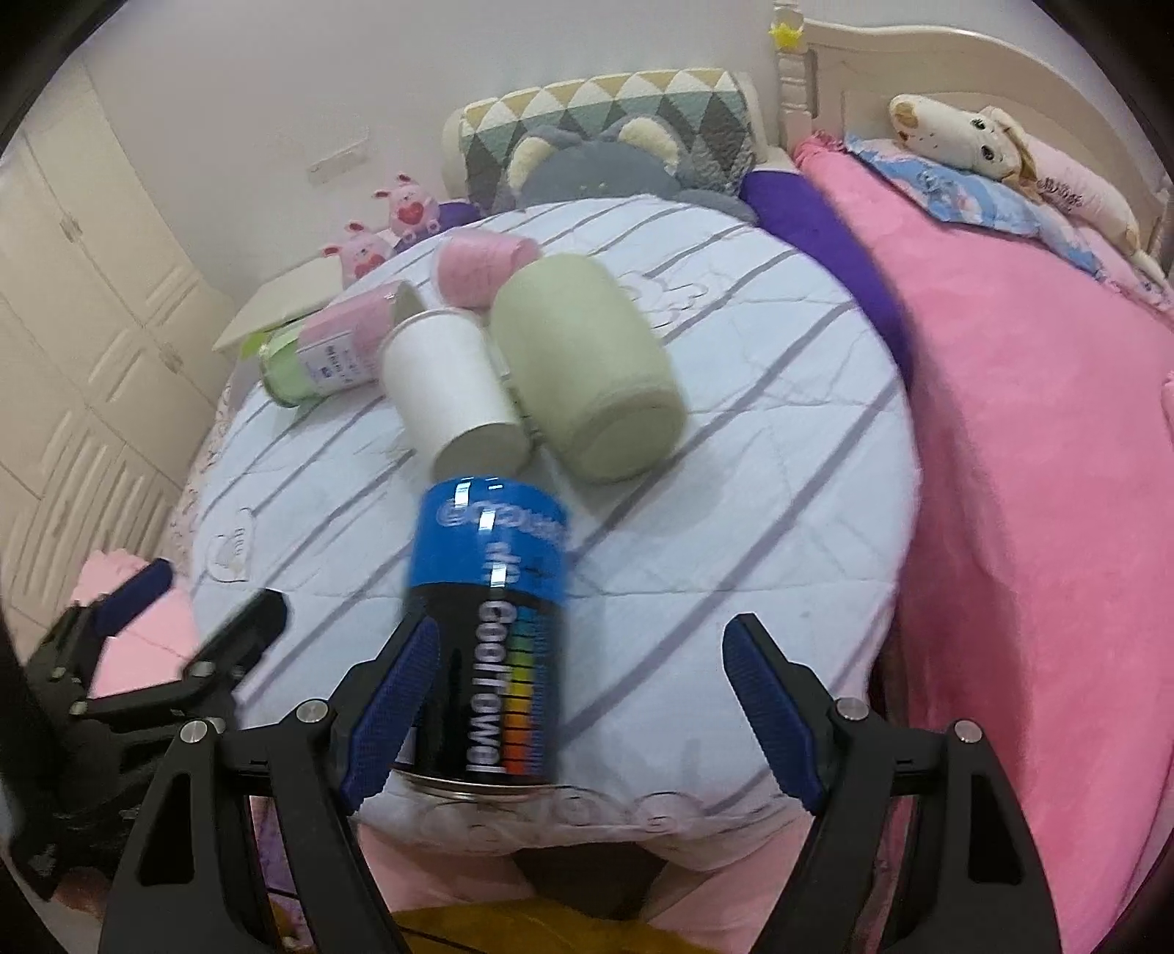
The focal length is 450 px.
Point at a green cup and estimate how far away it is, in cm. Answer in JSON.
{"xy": [593, 379], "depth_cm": 17.8}
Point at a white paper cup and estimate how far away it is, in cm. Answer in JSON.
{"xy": [438, 376], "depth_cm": 21.0}
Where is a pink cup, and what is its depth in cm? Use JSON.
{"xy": [475, 260], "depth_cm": 28.5}
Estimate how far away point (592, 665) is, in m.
0.18
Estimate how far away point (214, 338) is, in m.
1.42
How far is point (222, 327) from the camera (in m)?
1.46
